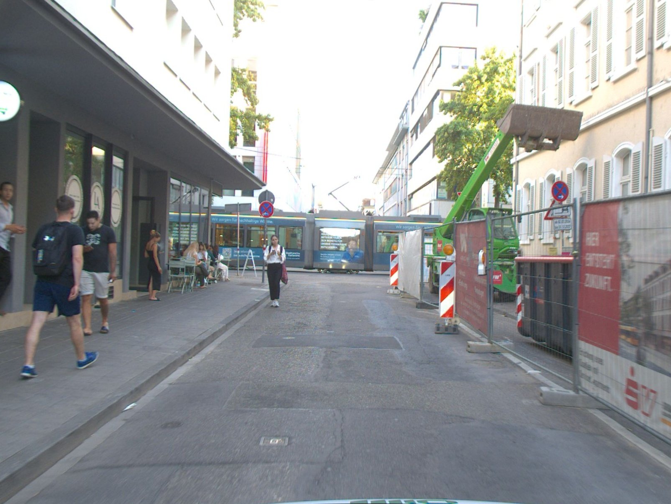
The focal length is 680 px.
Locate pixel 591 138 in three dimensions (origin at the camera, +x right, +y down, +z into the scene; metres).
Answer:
(7.16, -3.01, 18.60)

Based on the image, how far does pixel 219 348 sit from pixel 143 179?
9.24 m

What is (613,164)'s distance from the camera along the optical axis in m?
17.0

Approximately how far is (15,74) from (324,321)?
21.9 ft

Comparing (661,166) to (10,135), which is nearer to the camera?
(10,135)

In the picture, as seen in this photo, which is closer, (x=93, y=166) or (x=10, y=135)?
(x=10, y=135)

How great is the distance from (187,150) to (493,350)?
10.5 m

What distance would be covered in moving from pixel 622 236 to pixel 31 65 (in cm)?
807

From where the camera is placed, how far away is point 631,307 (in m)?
5.60

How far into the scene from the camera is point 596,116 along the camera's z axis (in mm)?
18157

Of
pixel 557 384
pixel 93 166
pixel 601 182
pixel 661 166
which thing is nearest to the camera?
pixel 557 384

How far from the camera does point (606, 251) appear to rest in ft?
20.1

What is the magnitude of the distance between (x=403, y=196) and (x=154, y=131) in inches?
2231

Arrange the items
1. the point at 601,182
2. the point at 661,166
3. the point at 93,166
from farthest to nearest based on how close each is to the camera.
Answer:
1. the point at 601,182
2. the point at 661,166
3. the point at 93,166

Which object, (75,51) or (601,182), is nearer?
(75,51)

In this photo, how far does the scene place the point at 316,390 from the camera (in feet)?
23.0

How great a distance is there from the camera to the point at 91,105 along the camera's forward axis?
12246 millimetres

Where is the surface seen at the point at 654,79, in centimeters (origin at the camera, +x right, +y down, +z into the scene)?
(717, -370, 1486)

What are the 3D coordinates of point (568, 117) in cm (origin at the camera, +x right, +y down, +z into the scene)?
(642, -351, 1833)

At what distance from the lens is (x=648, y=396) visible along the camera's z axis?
5329 mm

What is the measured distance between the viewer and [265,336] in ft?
36.9

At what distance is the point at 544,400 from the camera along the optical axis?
22.2 feet

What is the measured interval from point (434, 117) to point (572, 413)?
4650 cm
